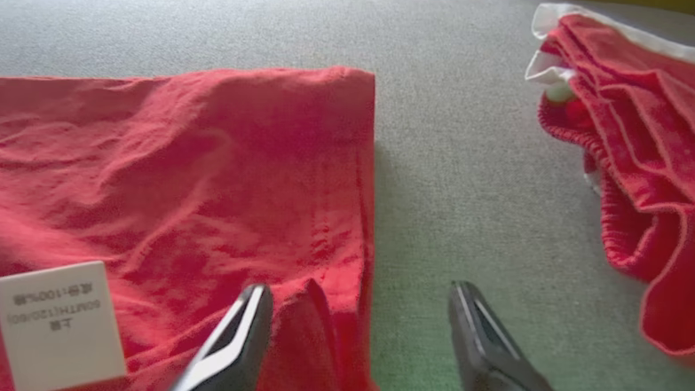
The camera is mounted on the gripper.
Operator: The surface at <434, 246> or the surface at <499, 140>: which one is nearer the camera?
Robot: surface at <434, 246>
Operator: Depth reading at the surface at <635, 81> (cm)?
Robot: 14.8
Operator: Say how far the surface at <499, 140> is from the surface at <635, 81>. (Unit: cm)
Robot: 7.7
